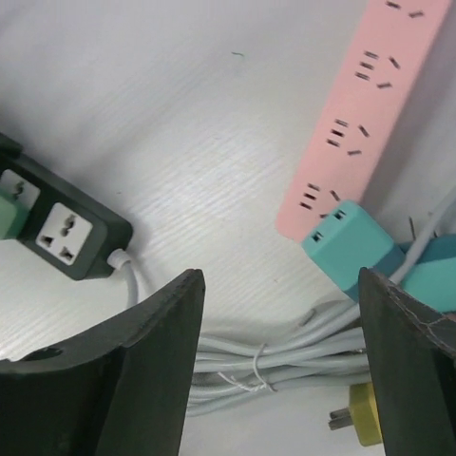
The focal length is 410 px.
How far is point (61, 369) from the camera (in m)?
0.060
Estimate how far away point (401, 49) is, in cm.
23.5
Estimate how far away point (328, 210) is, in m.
0.256
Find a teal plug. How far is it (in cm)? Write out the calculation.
Pixel: (349, 244)
Edges: (328, 276), (379, 225)
Apparent span = √((379 - 328)² + (276 - 225)²) = 72 px
True span ≈ 4.1 cm
Depth = focal length × true span / apparent span = 410 × 4.1 / 72 = 23.3 cm
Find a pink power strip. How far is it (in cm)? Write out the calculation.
Pixel: (399, 28)
Edges: (328, 100), (393, 129)
Apparent span = √((393 - 328)² + (129 - 100)²) = 71 px
True span ≈ 4.3 cm
Depth = focal length × true span / apparent span = 410 × 4.3 / 71 = 24.8 cm
